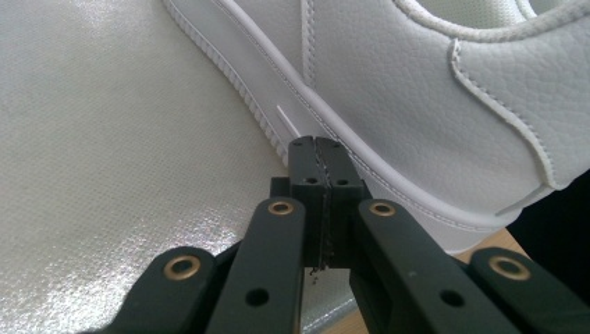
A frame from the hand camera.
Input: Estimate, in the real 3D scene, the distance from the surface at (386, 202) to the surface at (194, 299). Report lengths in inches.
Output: 2.1 inches
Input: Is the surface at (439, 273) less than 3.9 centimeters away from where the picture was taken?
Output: No
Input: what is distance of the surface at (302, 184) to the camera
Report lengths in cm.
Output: 8.5 centimeters
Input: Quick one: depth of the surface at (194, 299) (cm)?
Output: 5.3 centimeters
